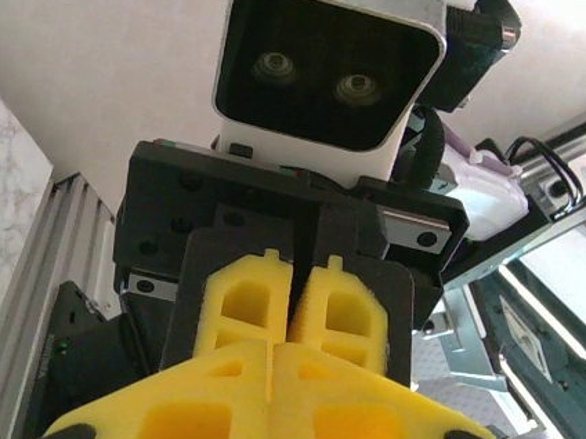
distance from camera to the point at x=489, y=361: 720 millimeters.
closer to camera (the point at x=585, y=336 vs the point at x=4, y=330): The point at x=4, y=330.
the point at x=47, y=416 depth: 379 millimeters.
